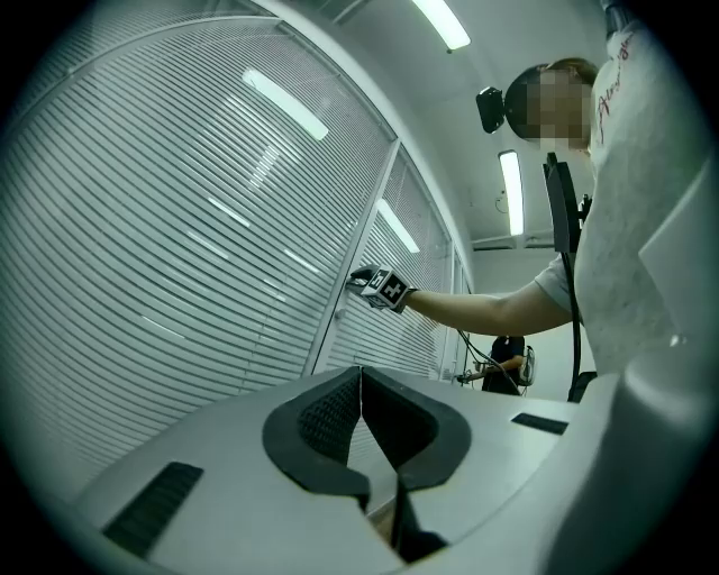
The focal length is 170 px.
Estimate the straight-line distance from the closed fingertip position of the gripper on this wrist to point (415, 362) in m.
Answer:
0.915

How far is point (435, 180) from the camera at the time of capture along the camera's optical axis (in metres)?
1.374

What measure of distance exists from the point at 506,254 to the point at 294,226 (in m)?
3.686

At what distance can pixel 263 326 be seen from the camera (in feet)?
1.249

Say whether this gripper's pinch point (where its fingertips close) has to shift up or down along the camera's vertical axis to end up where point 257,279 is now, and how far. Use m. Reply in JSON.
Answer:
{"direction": "up", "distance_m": 0.075}

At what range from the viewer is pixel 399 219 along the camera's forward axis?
0.872 metres

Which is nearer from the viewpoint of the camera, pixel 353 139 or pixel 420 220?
pixel 353 139

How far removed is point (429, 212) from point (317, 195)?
1056 millimetres

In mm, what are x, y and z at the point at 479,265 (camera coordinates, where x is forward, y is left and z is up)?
(2804, -2233, 417)

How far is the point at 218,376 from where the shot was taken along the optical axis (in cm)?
28.8

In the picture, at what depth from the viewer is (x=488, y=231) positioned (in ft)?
8.083

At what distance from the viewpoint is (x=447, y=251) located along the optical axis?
1503 millimetres

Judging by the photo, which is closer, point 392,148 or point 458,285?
point 392,148

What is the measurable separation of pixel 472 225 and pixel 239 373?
3326 millimetres

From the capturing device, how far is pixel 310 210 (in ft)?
1.623

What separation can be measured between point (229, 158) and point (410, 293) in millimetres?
587

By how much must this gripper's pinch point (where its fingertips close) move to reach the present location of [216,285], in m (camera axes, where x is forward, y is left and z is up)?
(0.196, 0.324, 0.058)

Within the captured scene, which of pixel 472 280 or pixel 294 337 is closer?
pixel 294 337

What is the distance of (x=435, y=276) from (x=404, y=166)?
2.694ft

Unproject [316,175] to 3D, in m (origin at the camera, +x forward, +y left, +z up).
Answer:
(0.510, 0.151, 0.384)

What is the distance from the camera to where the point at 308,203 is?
490 mm

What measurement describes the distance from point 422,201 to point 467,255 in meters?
1.597

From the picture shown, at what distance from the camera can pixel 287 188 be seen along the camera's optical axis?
1.430 feet

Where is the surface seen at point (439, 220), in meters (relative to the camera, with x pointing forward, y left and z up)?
(1.380, -0.709, 0.601)

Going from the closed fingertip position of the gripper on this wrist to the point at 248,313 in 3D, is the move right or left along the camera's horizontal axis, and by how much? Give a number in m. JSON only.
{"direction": "left", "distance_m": 0.272}

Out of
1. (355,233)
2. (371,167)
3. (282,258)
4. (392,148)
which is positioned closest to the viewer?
(282,258)

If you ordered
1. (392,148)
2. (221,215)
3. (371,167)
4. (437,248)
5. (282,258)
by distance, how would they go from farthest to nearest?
1. (437,248)
2. (392,148)
3. (371,167)
4. (282,258)
5. (221,215)
